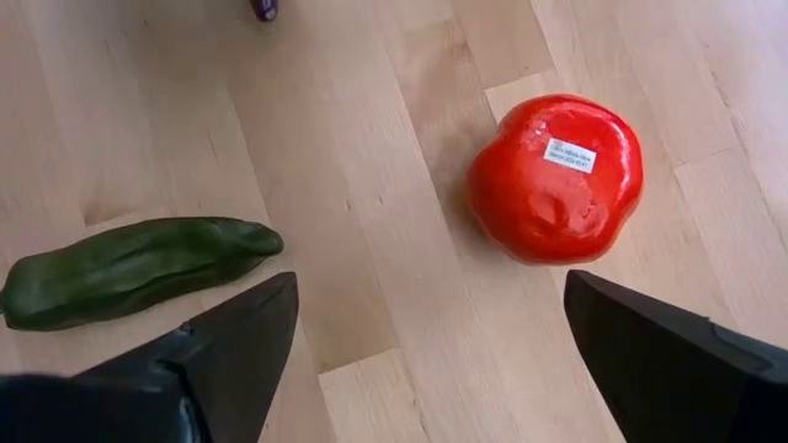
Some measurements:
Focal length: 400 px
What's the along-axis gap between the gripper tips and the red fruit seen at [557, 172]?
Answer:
about 2.7 in
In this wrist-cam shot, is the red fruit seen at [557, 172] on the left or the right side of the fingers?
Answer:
right
